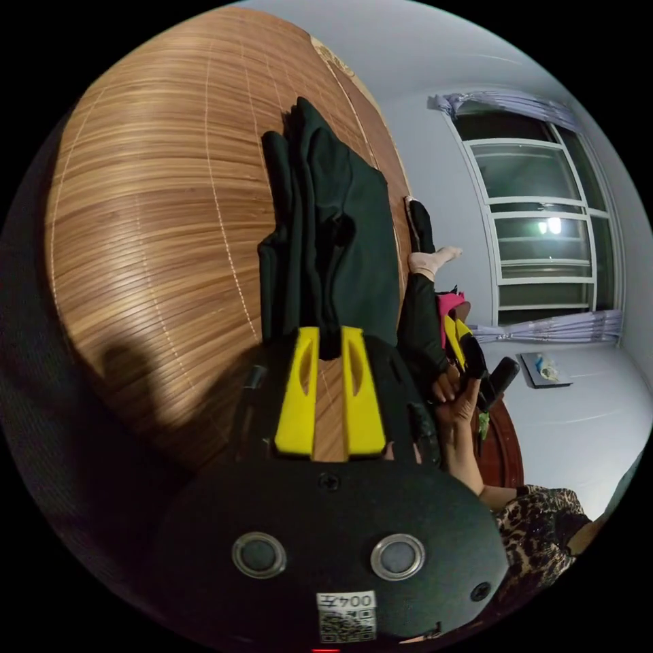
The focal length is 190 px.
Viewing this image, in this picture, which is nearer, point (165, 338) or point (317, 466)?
point (317, 466)

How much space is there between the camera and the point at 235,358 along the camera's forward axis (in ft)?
0.562

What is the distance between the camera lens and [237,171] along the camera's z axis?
0.158 m

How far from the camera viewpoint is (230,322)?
0.168m

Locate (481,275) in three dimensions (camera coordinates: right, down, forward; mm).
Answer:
(1871, -702, 1855)

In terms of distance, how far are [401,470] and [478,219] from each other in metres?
2.708

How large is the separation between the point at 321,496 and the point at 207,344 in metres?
0.154

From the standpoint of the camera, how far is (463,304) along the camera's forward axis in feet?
2.753

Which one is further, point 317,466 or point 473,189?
point 473,189

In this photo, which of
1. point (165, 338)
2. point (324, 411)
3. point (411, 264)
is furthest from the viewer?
point (411, 264)

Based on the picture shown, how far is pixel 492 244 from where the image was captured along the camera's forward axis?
1647 millimetres

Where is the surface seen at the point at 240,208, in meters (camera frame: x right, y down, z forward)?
(-0.096, -0.135, 0.169)

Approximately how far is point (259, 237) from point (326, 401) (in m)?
0.246

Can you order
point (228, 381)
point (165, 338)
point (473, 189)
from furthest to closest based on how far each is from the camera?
point (473, 189), point (228, 381), point (165, 338)

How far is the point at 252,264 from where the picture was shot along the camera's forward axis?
186 mm

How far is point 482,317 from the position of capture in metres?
2.018

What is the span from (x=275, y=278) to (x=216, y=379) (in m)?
0.121

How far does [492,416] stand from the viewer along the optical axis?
111.8cm

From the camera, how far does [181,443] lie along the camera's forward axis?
0.120 metres

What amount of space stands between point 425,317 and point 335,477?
658 mm

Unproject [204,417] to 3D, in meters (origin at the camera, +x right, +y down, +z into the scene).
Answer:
(-0.113, 0.076, 0.141)

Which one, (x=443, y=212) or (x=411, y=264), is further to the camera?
(x=443, y=212)

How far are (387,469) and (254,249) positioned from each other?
0.707 ft
